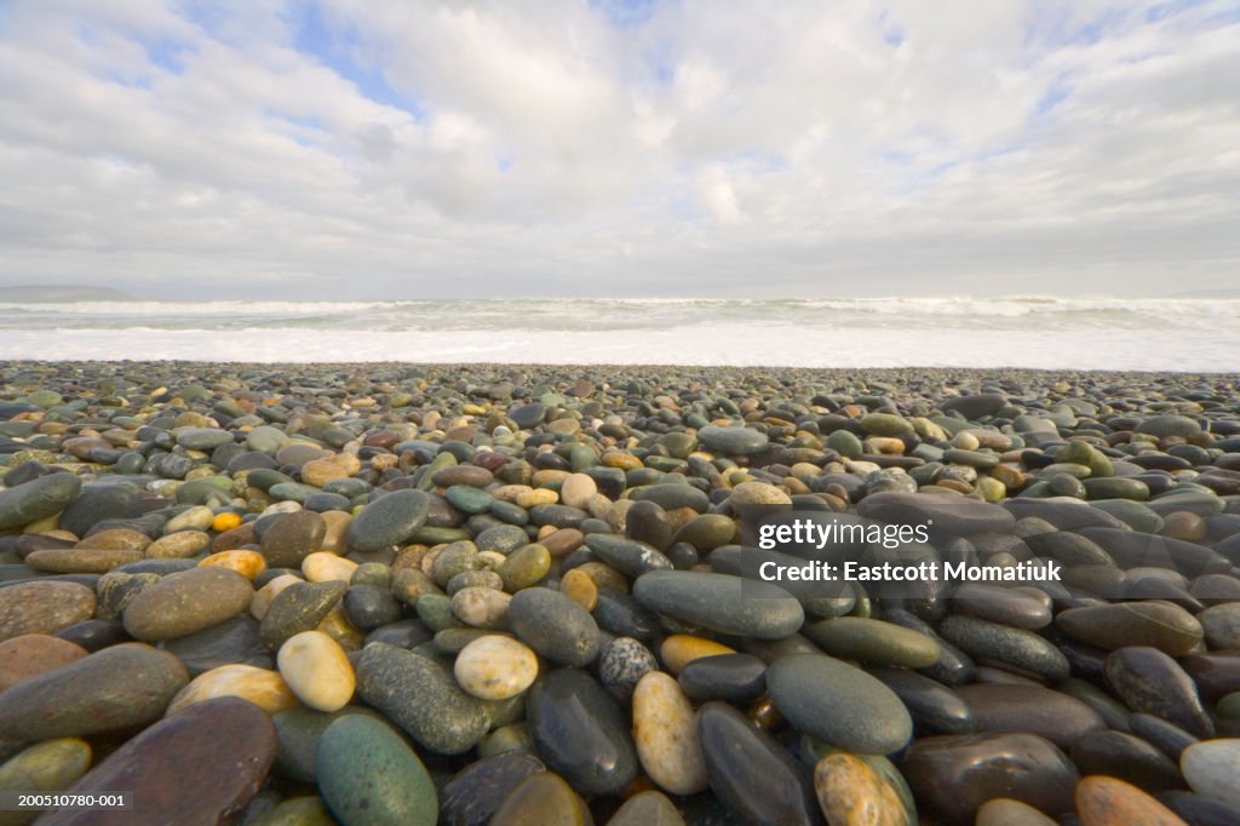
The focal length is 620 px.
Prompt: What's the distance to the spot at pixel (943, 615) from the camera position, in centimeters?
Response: 35.4 cm

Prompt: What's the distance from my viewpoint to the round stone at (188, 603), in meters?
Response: 0.341 m

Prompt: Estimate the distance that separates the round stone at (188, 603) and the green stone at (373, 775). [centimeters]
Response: 16.5 cm

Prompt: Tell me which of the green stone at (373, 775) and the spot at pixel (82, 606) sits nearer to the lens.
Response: The green stone at (373, 775)

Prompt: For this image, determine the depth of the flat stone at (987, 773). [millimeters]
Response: 270 mm

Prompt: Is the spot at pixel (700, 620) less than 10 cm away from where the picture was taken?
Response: No

